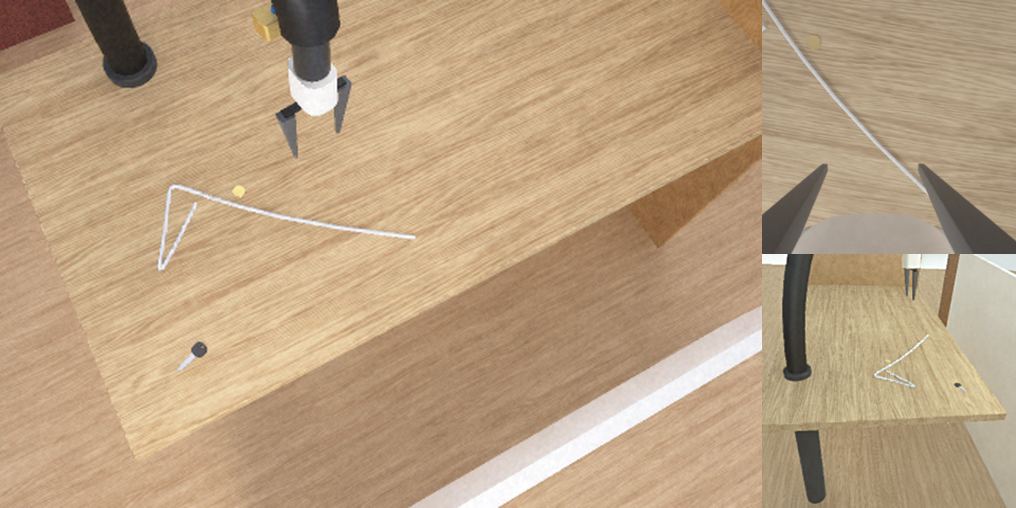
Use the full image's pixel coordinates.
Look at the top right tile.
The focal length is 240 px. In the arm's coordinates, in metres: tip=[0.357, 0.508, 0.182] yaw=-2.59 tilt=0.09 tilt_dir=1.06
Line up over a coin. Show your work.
Coin: at (813, 42)
Spot straight below the gripper: (882, 113)
Error right in the picture ≈ -0.101 m
Error up in the picture ≈ 0.105 m
Picture right, in the arm's axes = (cos(yaw), sin(yaw)) = (cos(-2.59), sin(-2.59)) = (-0.852, -0.524)
Picture up, in the arm's axes = (-sin(yaw), cos(yaw)) = (0.524, -0.852)
Move = error right × picture right + error up × picture up = -0.101 × (-0.852, -0.524) + 0.105 × (0.524, -0.852) = (0.141, -0.037) m
Goal = tip + move = (0.357, 0.508) + (0.141, -0.037) = (0.498, 0.471) m
Length of the move = √(0.141² + (-0.037)²) = 0.146 m
Lined up already (within 0.02 m)? 0.146 ≥ 0.02, so no
